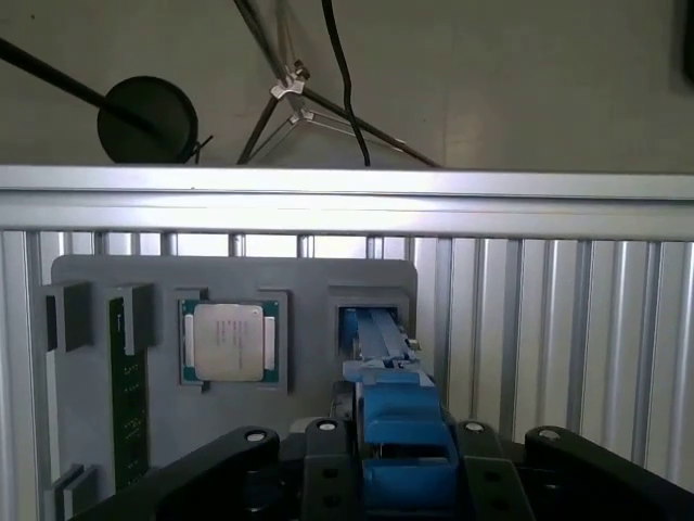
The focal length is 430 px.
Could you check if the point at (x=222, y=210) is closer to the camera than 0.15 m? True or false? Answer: False.
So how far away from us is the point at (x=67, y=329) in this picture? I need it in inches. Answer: 8.8 in.
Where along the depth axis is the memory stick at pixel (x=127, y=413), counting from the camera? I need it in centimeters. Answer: 22.9 cm.
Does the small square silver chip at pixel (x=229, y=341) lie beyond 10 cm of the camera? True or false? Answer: True.
